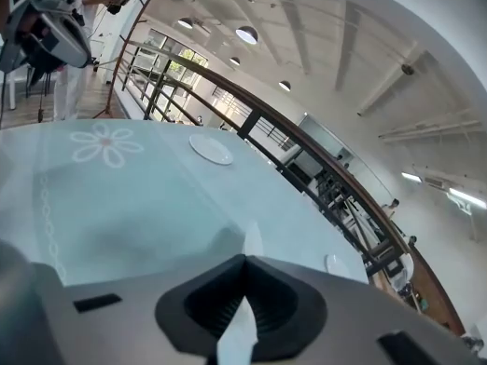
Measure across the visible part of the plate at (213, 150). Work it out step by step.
True span ≈ 16.0 cm
Opposite edges: (189, 136), (231, 162)
Apparent span = √((231 − 189)² + (162 − 136)²) = 49 px
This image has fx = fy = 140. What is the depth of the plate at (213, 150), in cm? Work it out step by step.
Distance = focal length × true span ÷ apparent span = 140 × 16.0 ÷ 49 = 45.7 cm
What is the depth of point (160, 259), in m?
0.154
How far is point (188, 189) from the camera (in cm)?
27.2
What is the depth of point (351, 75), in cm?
316.2
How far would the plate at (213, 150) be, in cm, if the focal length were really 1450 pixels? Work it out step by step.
Distance = focal length × true span ÷ apparent span = 1450 × 16.0 ÷ 49 = 473.5 cm
